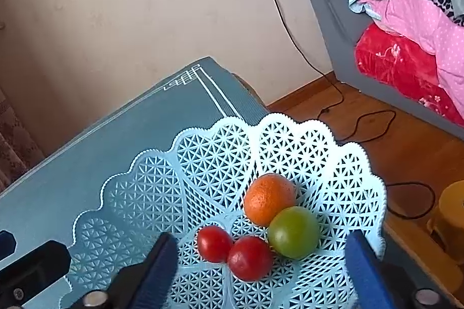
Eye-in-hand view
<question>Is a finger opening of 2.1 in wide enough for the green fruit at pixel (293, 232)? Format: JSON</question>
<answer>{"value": true}</answer>
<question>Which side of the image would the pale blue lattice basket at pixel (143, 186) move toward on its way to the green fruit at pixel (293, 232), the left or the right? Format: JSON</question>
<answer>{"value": "right"}</answer>
